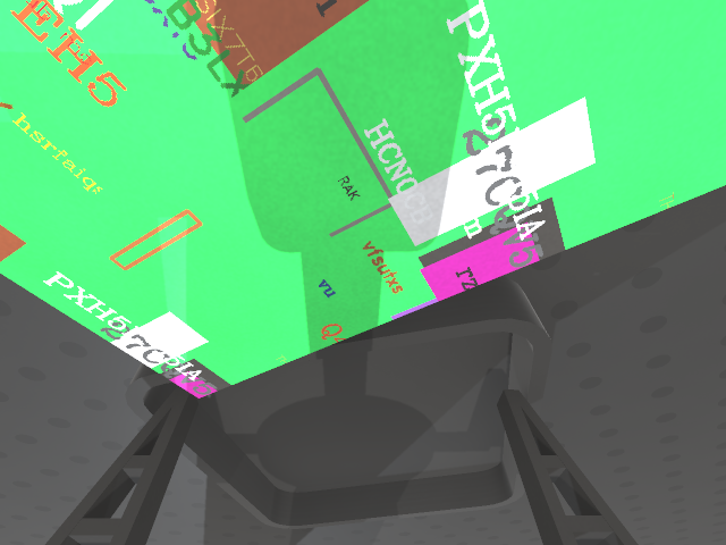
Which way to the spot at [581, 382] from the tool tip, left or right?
Right
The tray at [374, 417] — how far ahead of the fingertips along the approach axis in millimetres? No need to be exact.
13 mm
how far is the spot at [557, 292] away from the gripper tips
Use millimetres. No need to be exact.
73 mm
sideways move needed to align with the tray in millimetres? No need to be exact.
Right 9 mm
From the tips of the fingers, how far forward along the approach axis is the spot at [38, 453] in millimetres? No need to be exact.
14 mm
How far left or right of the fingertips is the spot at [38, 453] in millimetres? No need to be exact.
Left 144 mm
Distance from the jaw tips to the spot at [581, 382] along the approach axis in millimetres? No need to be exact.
17 mm
